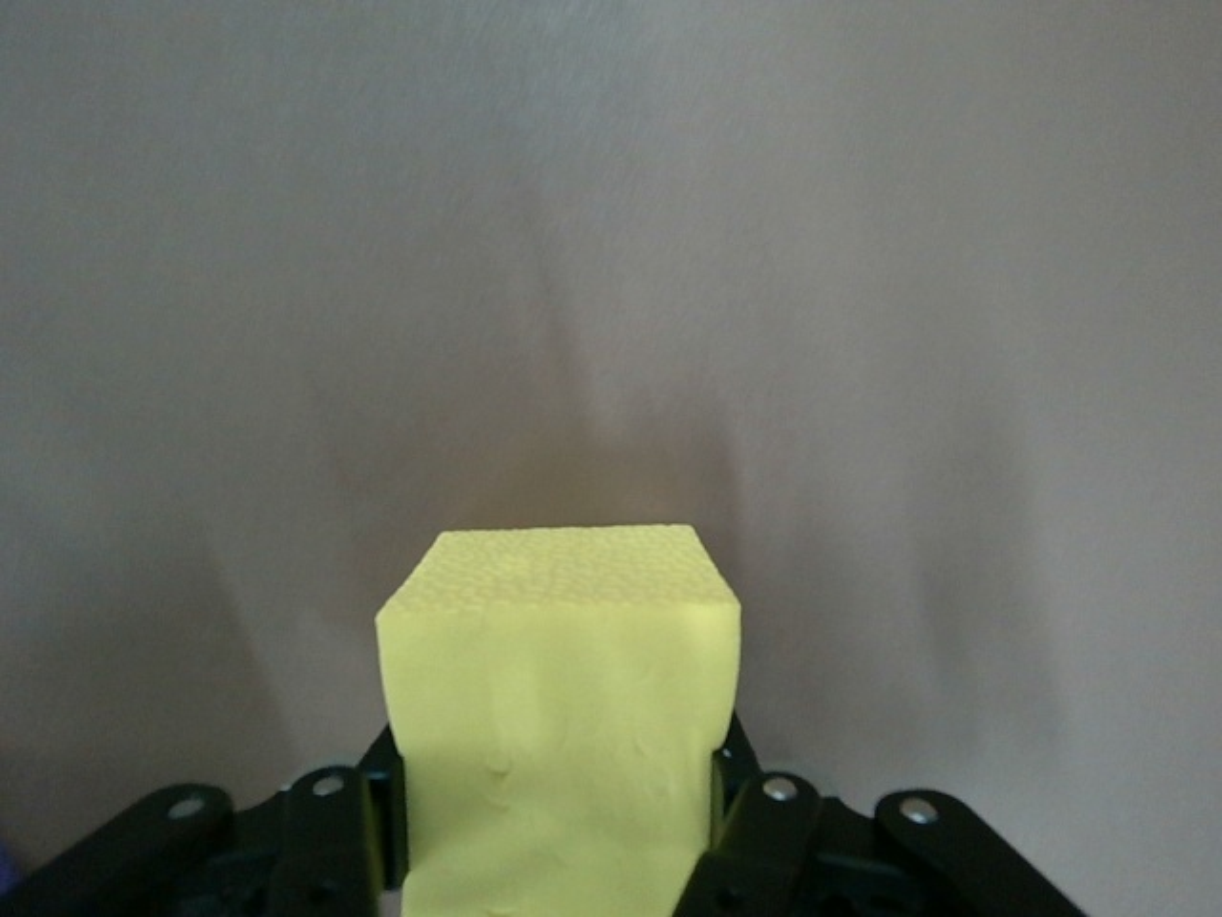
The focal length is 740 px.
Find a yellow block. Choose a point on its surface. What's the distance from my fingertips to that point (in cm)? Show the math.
Where the fingertips would meet: pixel (570, 746), depth ≈ 16.4 cm
Yellow block: pixel (562, 660), depth ≈ 12.4 cm
Ahead = object depth − fingertip depth = 12.4 − 16.4 = -4.0 cm
Right of the fingertips ≈ 0.1 cm
Down from the fingertips ≈ -3.0 cm
Total distance = √(ahead² + right² + down²) = √((-4.0)² + 0.1² + (-3.0)²) = 5.0 cm
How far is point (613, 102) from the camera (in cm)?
16.4
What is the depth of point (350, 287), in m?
0.166
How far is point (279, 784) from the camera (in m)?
0.186
